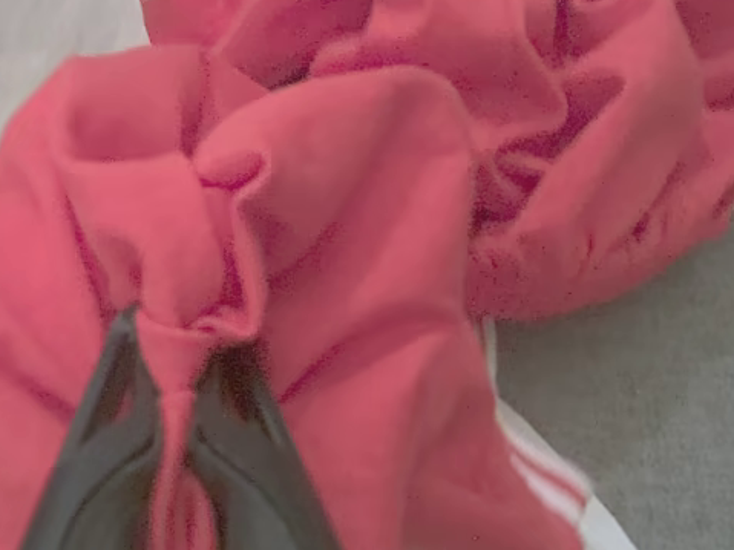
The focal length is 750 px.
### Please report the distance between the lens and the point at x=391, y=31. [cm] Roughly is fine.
Estimated at 19 centimeters.

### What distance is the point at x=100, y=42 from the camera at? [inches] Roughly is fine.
Somewhere near 37 inches.

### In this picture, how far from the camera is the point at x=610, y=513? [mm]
I'd estimate 199 millimeters.

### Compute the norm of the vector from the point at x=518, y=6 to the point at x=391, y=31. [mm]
approx 30 millimeters

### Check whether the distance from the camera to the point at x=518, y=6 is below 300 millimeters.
yes

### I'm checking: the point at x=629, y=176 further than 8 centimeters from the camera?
yes

